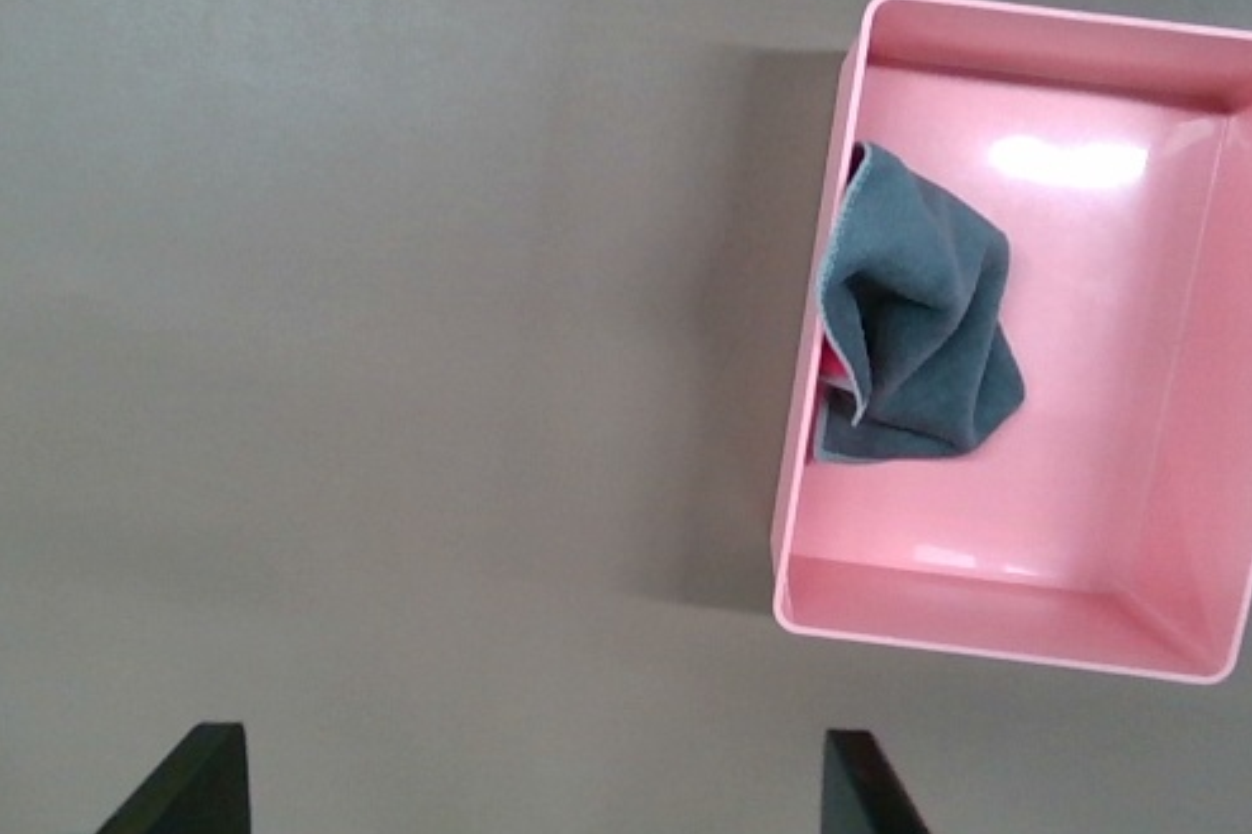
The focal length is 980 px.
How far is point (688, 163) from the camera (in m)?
0.570
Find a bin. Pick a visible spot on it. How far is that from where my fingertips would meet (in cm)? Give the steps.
Where the fingertips would meet: pixel (544, 751), depth ≈ 16.4 cm
Bin: pixel (1136, 363), depth ≈ 57.8 cm
Ahead = object depth − fingertip depth = 57.8 − 16.4 = 41.4 cm
Right of the fingertips ≈ 32.3 cm
Down from the fingertips ≈ -7.8 cm
Straight-line distance = √(ahead² + right² + down²) = √(41.4² + 32.3² + (-7.8)²) = 53.1 cm
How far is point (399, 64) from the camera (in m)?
0.567
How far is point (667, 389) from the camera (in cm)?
59.3
